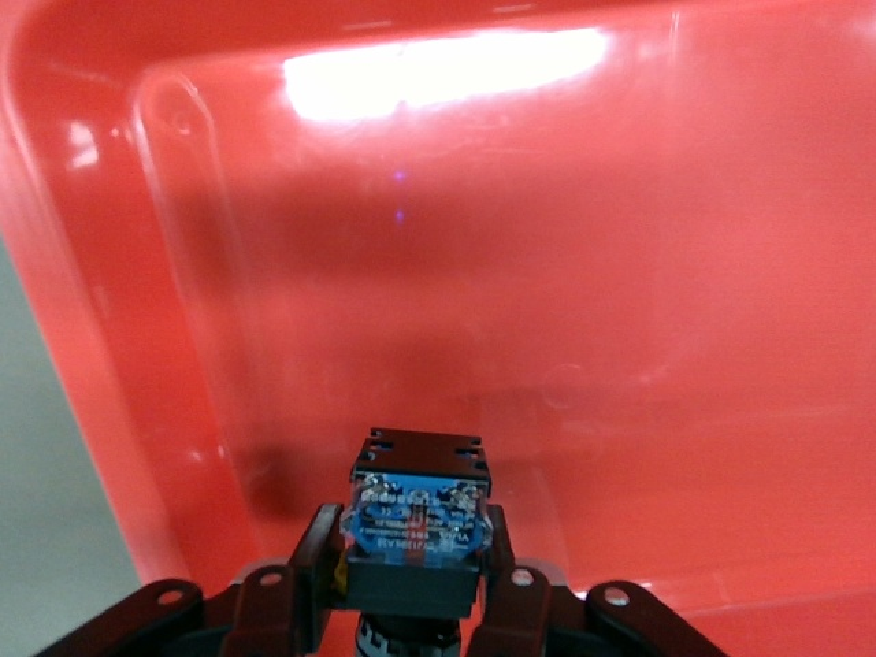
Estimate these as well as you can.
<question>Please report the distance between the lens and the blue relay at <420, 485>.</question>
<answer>5.0 in</answer>
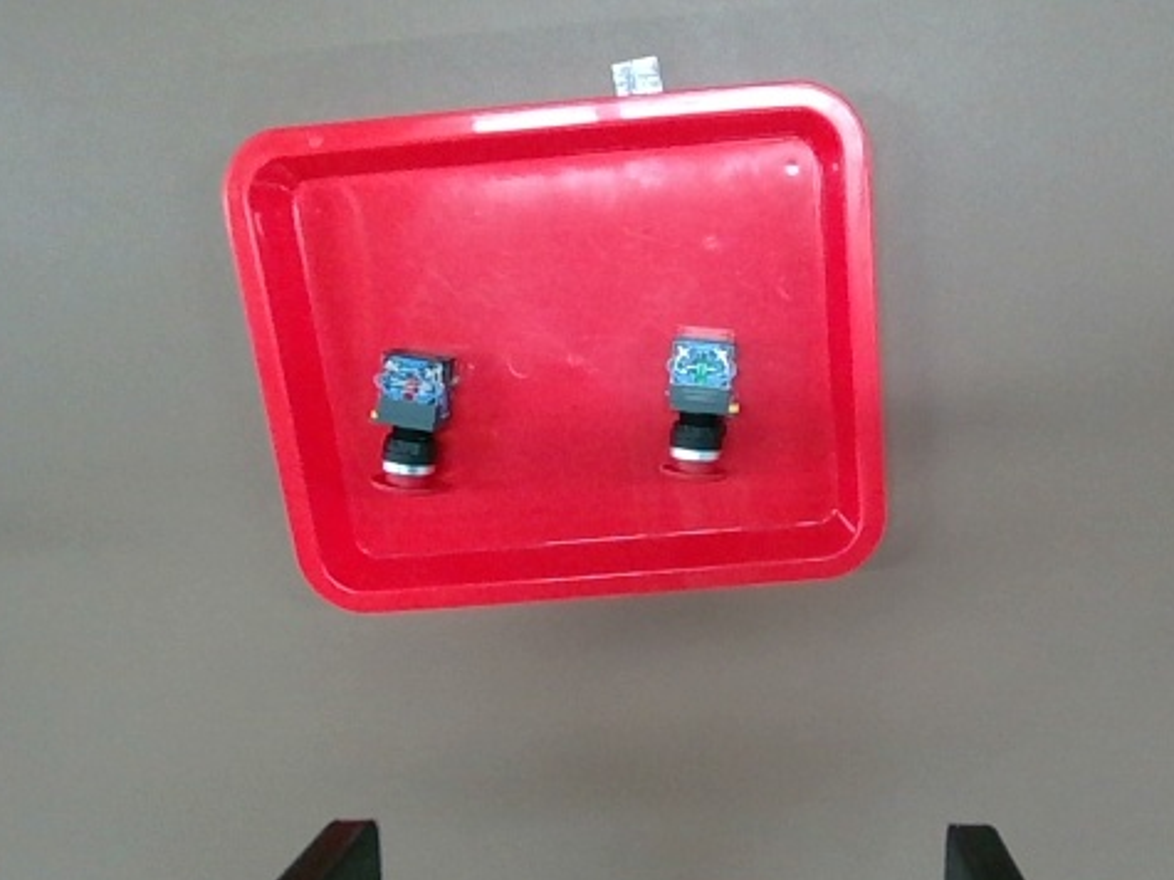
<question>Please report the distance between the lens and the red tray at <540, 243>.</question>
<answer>20.6 in</answer>
